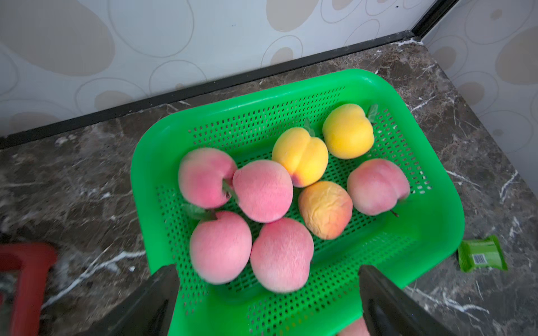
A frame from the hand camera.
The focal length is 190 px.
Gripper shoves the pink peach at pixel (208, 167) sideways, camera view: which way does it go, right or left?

left

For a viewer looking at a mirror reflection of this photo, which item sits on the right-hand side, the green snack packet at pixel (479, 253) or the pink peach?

the pink peach

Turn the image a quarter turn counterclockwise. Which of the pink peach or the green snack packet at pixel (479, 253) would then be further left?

the pink peach

